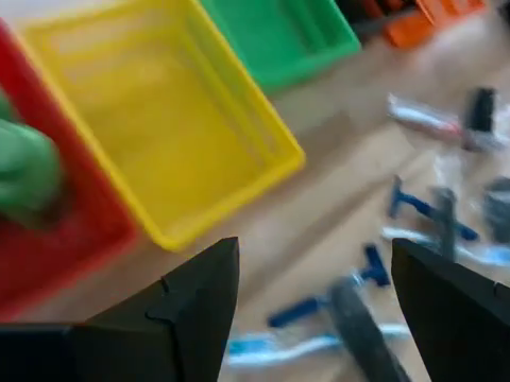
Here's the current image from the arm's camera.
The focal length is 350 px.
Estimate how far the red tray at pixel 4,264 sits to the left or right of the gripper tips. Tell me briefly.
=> My estimate is 174 millimeters to the left.
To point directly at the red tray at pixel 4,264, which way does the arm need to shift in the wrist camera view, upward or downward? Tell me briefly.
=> It's down.
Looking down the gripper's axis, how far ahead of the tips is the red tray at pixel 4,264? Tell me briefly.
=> 76 millimeters ahead.
